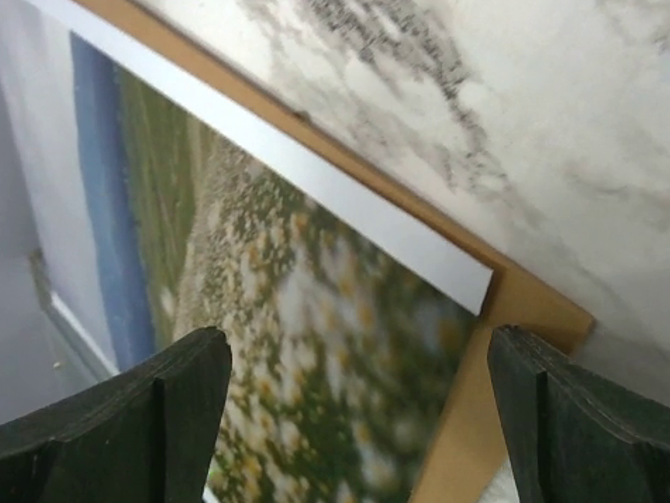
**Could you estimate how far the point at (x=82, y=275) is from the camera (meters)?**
0.436 meters

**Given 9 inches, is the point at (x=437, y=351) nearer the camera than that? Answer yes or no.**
yes

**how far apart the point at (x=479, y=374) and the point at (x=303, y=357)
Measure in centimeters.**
9.0 centimeters

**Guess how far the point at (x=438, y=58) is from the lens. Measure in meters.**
0.142 meters

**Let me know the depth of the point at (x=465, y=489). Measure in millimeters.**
181 millimeters

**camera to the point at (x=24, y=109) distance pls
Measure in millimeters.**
409 millimeters

